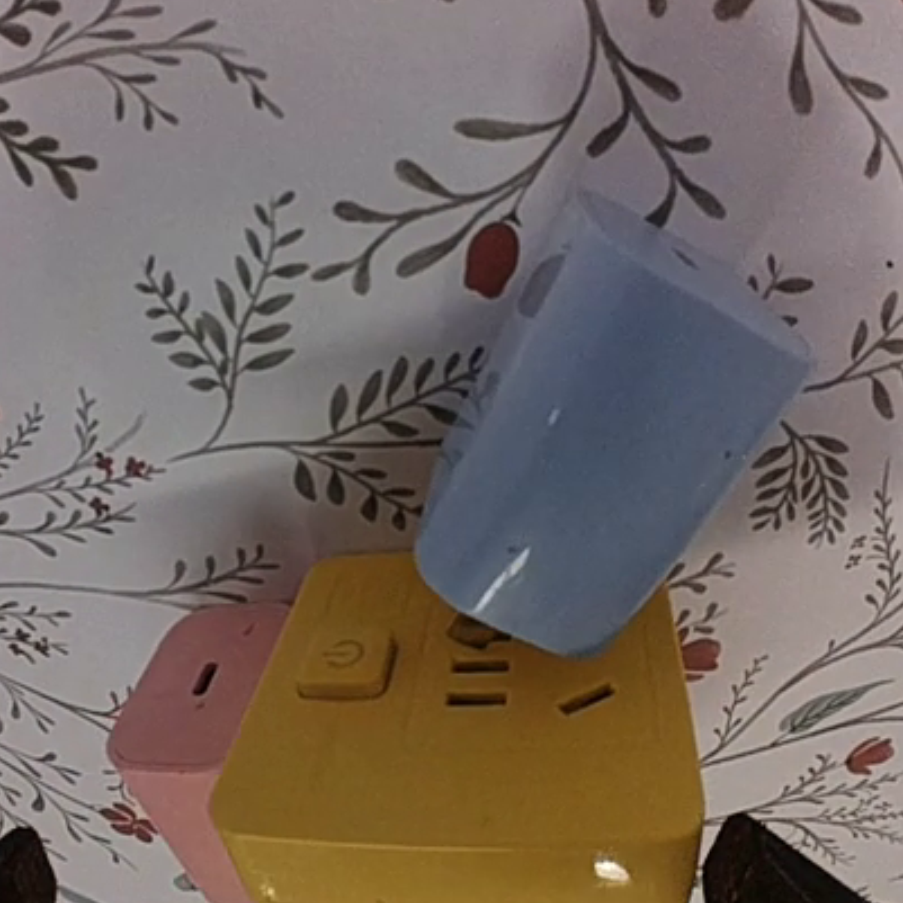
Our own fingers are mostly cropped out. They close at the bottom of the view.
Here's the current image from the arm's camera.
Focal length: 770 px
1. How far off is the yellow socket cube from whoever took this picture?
Approximately 8.1 cm
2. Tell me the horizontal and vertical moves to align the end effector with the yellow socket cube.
0.9 cm to the right, 1.9 cm up
